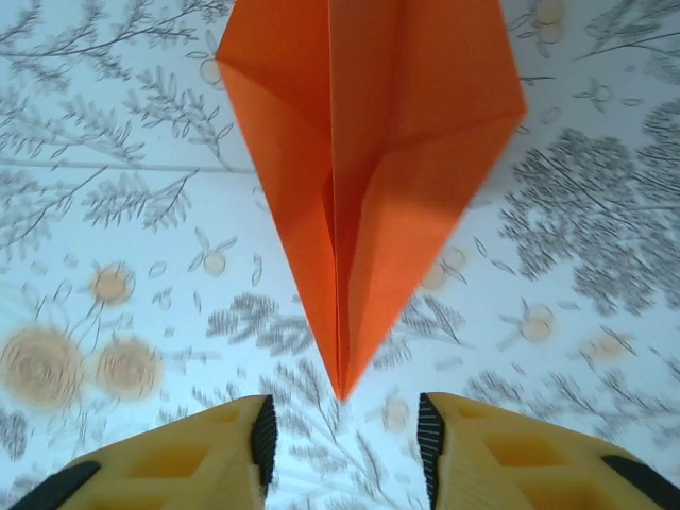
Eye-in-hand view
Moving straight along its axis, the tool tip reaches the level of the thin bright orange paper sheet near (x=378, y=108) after 6.9 cm.
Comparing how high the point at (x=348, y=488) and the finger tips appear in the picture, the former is lower.
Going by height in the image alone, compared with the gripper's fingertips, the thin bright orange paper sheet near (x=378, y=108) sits higher.
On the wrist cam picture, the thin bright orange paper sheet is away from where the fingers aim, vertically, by 5.8 cm up.
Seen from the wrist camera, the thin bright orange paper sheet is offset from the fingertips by 1.1 cm right.
